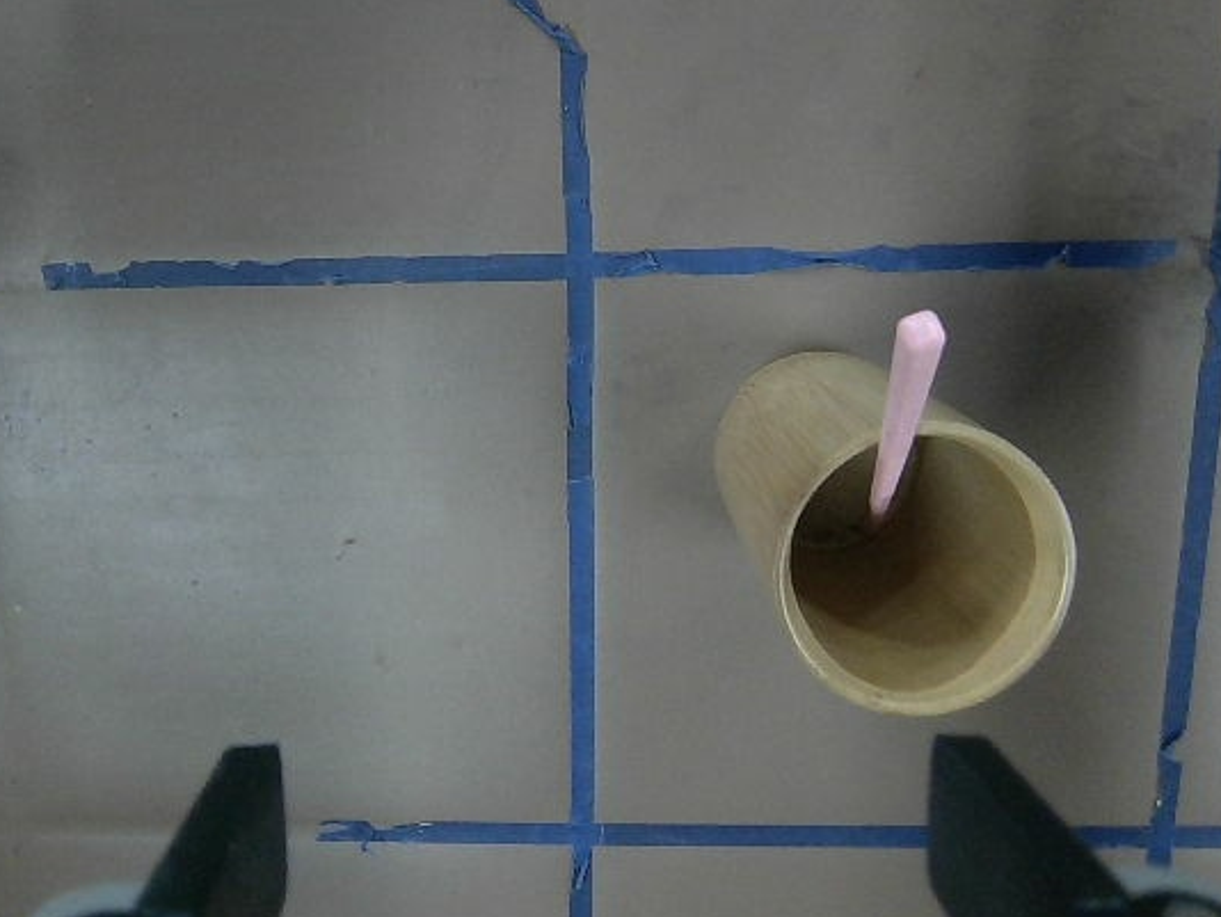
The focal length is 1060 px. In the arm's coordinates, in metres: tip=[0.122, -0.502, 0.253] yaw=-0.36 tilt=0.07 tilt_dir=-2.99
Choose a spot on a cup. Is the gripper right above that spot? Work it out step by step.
Cup: pixel (920, 611)
Going straight down, the gripper lands at: (594, 448)
Offset right in the image ≈ 0.103 m
Offset up in the image ≈ -0.039 m
Image right, in the arm's axes = (cos(yaw), sin(yaw)) = (cos(-0.36), sin(-0.36)) = (0.936, -0.352)
Image up, in the arm's axes = (-sin(yaw), cos(yaw)) = (0.352, 0.936)
Move = offset right · image right + offset up · image up = 0.103 · (0.936, -0.352) + (-0.039) · (0.352, 0.936) = (0.083, -0.073) m
Goal = tip + move = (0.122, -0.502) + (0.083, -0.073) = (0.205, -0.575) m
Length of the move = √(0.083² + (-0.073)²) = 0.111 m
Lined up (within 0.02 m)? 0.111 ≥ 0.02, so no
